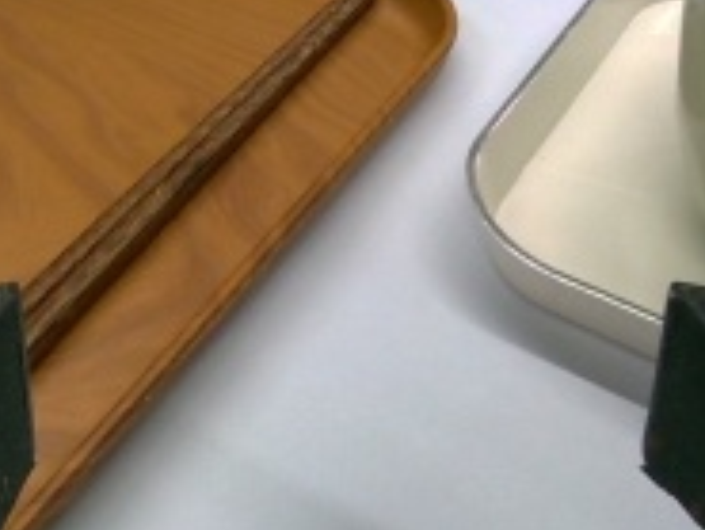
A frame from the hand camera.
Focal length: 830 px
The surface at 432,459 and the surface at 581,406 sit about 32 mm from each other.
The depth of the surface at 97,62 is 225 mm.
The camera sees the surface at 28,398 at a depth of 93 mm.
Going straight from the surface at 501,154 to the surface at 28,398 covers 131 mm.
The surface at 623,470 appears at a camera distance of 157 mm.
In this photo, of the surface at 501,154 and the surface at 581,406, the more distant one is the surface at 501,154.
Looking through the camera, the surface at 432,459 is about 156 mm away.
